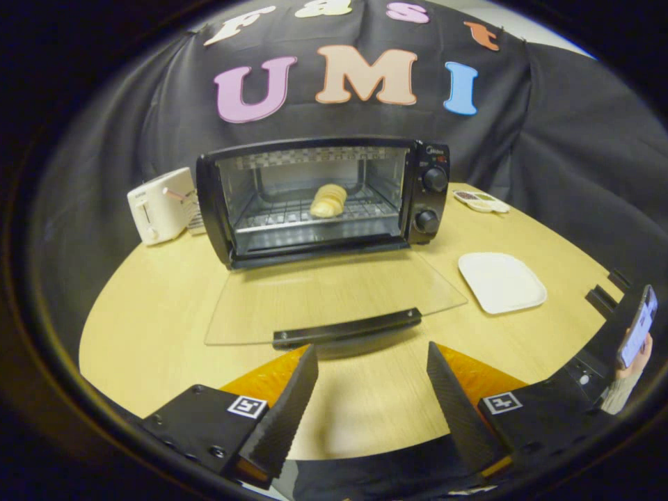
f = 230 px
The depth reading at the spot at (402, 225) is 34 centimetres.
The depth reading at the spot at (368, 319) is 19 centimetres.
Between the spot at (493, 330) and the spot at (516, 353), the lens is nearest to the spot at (516, 353).
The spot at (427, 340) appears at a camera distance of 20 centimetres.
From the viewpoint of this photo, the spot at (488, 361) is 17 centimetres away.
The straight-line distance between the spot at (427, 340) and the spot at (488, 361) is 7 centimetres.
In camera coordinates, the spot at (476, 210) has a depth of 53 centimetres.
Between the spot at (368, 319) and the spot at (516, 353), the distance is 18 centimetres.
